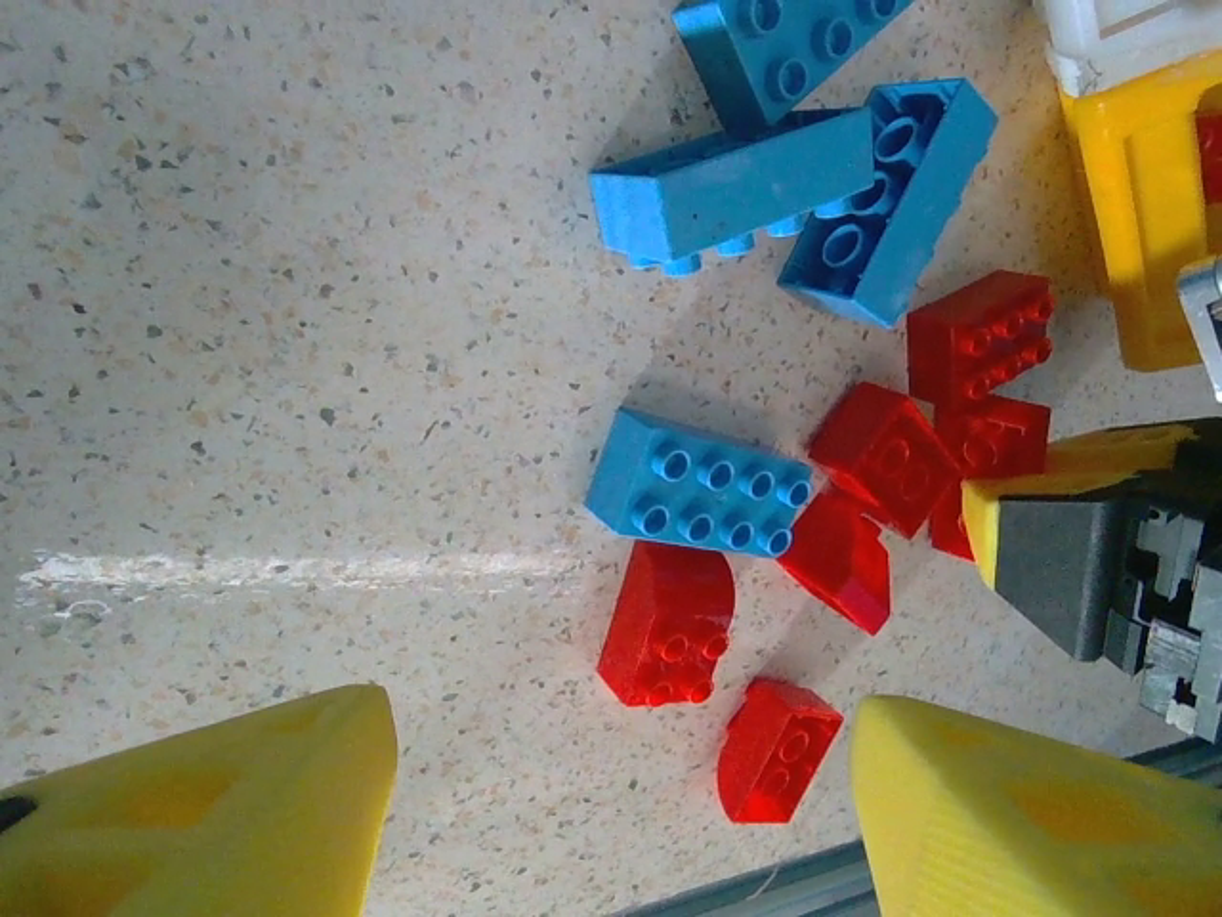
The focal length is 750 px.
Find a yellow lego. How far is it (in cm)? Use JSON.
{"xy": [1135, 128], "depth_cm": 21.8}
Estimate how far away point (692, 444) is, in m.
0.202
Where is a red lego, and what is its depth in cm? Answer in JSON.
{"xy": [783, 730], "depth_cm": 26.5}
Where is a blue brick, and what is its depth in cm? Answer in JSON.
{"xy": [673, 482], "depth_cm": 20.4}
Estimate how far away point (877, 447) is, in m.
0.236
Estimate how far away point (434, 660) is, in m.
0.209
